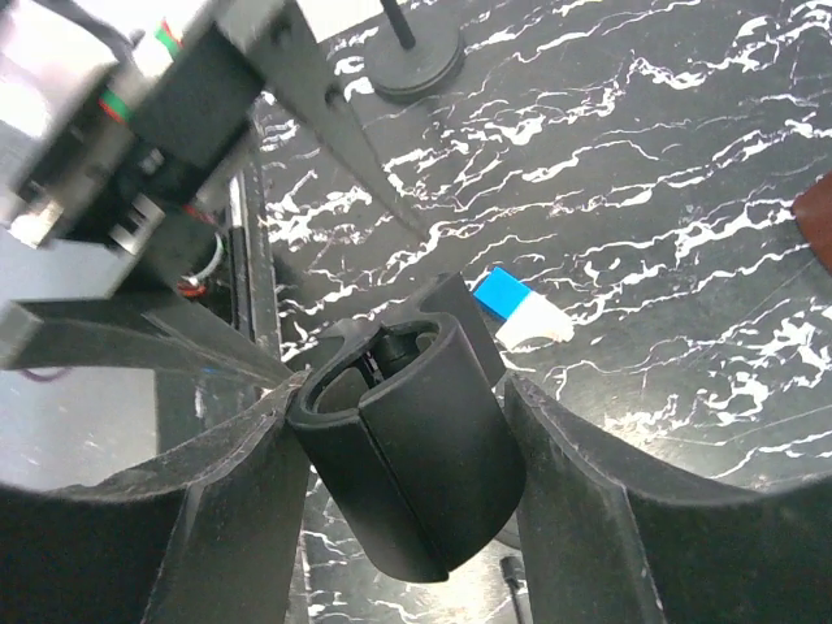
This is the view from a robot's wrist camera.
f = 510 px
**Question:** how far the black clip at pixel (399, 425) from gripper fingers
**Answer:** 4.5 centimetres.

